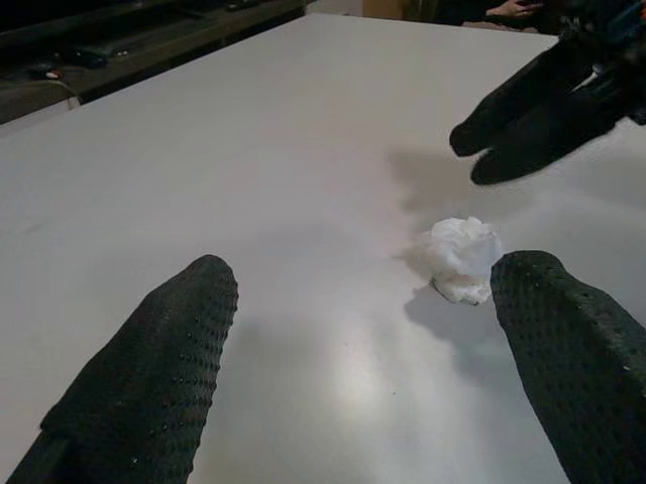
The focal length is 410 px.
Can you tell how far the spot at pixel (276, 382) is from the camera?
Close to 212 millimetres.
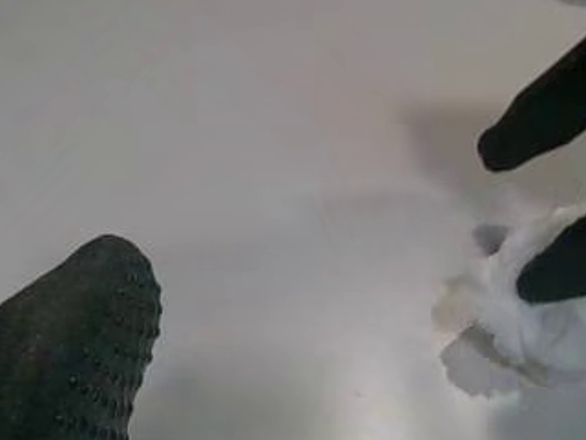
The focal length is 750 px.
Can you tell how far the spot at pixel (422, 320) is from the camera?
Close to 252 millimetres.
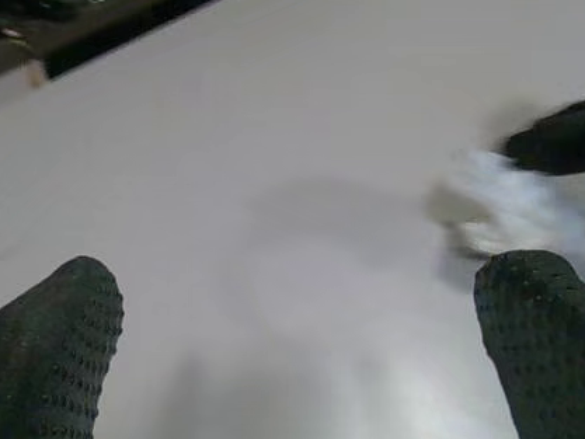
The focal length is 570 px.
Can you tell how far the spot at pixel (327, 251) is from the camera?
Close to 298 millimetres.
